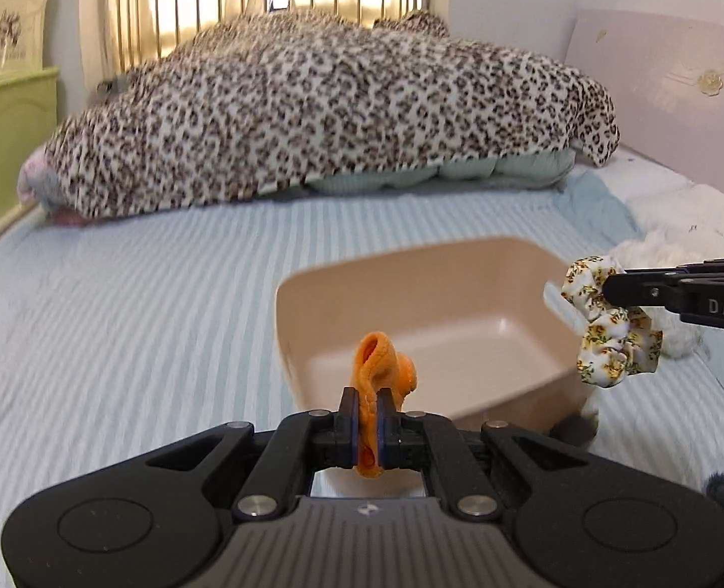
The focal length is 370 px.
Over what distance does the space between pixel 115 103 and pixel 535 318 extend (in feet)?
3.236

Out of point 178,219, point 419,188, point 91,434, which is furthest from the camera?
point 419,188

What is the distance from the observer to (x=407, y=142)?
727 millimetres

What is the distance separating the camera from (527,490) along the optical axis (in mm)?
62

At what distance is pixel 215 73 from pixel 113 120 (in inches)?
10.25

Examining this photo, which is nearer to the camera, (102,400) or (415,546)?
(415,546)

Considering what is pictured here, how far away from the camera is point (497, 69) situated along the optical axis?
68.3 cm

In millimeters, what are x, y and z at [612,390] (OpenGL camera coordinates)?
(289, -109, -353)

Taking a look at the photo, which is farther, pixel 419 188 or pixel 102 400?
pixel 419 188

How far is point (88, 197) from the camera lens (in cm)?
65.7

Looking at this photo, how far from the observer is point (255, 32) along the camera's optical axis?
1.114 m

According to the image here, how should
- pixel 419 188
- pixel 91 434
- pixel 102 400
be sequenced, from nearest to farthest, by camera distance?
pixel 91 434, pixel 102 400, pixel 419 188

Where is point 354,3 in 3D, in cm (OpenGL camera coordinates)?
(-4.6, 150.3, -150.6)

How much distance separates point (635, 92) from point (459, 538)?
56.82 inches

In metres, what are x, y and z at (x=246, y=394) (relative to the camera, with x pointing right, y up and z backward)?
(-0.119, -0.102, -0.361)

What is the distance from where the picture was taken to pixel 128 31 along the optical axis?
118.9 centimetres

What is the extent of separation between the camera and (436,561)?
0.045m

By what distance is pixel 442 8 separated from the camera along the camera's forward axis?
1133mm

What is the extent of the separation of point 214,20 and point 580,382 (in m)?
2.105

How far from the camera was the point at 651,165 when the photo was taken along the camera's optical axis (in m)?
0.802

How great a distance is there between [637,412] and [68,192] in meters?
1.098

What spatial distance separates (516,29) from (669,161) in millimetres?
784

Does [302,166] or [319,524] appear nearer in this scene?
[319,524]
